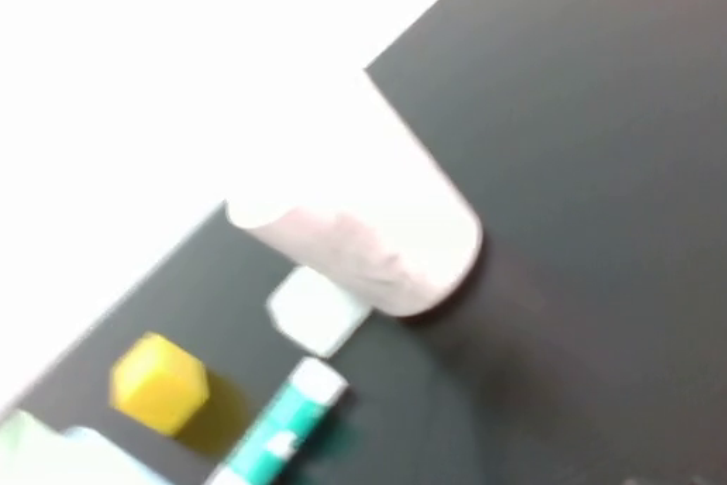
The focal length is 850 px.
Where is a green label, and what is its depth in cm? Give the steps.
Position in the image: (289, 419)
Edges: (244, 477), (306, 397)
Span in pixels = √((306 − 244)² + (477 − 397)²) = 101 px
Physical span ≈ 4.2 cm
Distance = focal length × physical span ÷ span in pixels = 850 × 4.2 ÷ 101 = 35.3 cm
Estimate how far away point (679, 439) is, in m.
0.230
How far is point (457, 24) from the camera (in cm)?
45.7
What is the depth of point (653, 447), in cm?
23.4
